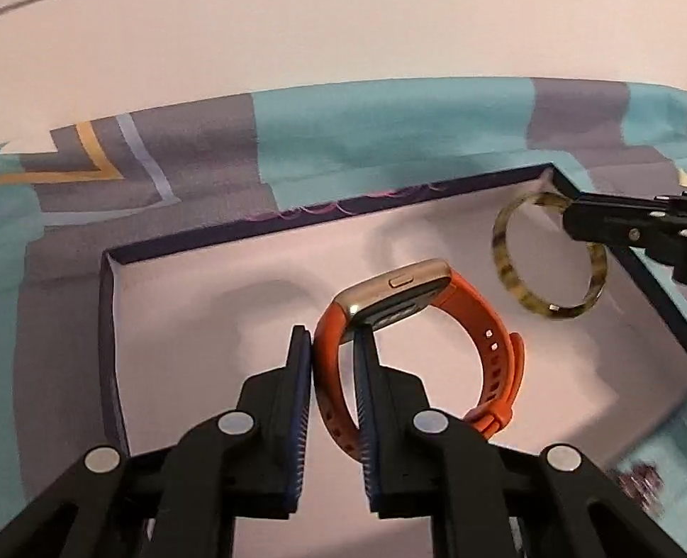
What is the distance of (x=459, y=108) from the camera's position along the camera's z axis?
1.076 feet

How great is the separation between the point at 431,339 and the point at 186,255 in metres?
0.135

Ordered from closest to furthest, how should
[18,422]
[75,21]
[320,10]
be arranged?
[18,422] < [75,21] < [320,10]

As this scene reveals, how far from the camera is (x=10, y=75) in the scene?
199 mm

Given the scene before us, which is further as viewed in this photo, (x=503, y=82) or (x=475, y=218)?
(x=503, y=82)

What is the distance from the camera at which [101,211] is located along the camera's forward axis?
277mm

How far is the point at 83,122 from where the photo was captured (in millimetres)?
247

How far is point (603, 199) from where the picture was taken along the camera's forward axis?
18.0 centimetres

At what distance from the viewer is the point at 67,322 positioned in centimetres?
20.1

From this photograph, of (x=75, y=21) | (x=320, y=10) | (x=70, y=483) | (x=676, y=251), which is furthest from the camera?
(x=320, y=10)

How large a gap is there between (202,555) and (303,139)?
28.7 centimetres

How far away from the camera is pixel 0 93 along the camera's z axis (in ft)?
0.667

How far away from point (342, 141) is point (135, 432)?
23.9cm

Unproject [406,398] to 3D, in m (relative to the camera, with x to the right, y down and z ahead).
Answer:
(0.013, 0.025, 0.089)

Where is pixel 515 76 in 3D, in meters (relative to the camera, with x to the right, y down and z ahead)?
(0.158, -0.180, 0.343)

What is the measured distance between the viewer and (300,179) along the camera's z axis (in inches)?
11.23

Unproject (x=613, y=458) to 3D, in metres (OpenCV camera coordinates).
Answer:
(0.140, 0.098, 0.183)

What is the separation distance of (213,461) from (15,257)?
249mm

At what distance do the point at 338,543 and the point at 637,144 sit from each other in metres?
0.472

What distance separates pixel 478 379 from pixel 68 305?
0.222 m

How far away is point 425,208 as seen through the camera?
263 millimetres

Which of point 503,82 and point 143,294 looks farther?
point 503,82
